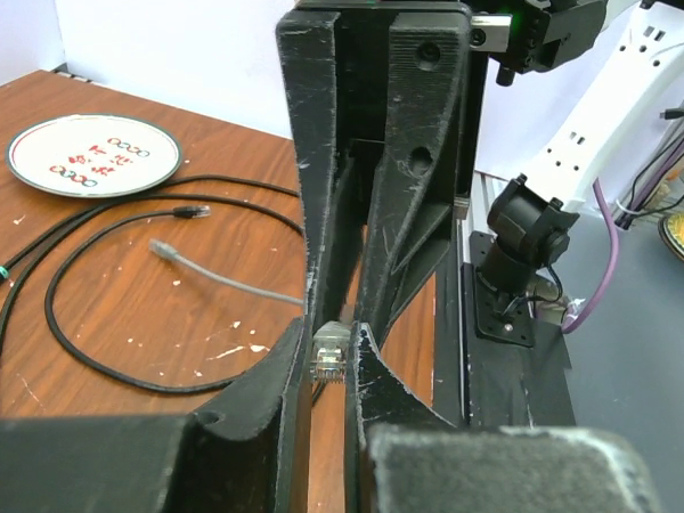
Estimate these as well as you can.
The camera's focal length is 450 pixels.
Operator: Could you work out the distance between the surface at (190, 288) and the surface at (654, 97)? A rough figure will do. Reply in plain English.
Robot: My estimate is 49 cm.
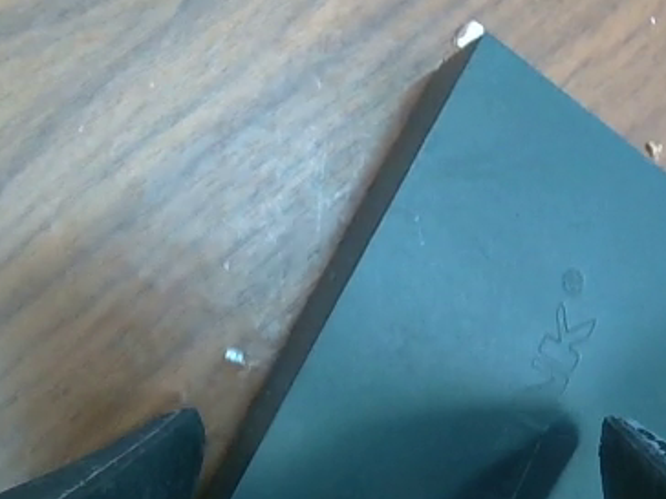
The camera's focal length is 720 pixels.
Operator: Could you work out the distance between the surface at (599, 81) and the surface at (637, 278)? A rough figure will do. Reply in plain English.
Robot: My estimate is 6 cm.
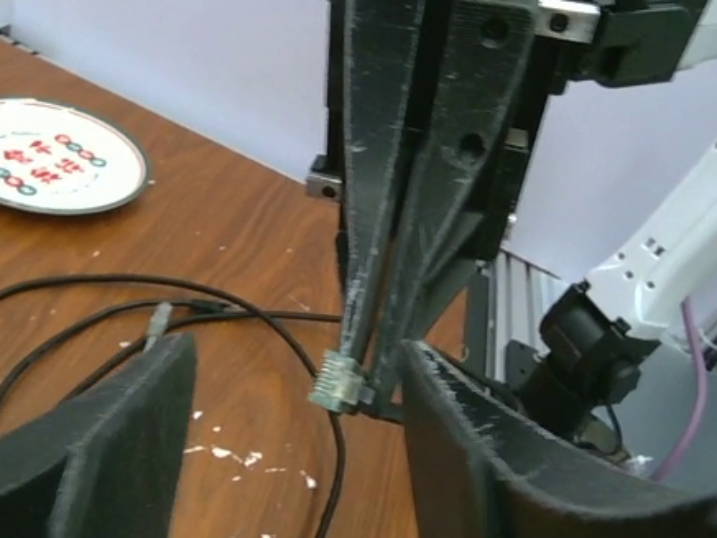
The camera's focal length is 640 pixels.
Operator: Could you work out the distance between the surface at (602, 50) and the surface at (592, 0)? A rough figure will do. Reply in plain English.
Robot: My estimate is 2 cm.
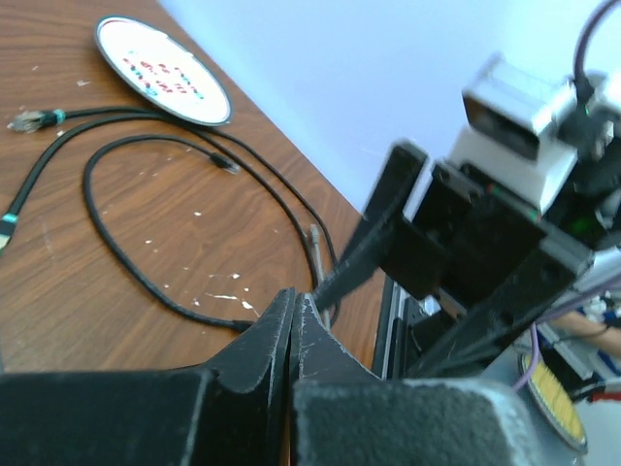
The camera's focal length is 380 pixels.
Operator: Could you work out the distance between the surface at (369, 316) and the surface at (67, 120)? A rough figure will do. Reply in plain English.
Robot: My estimate is 44 cm.
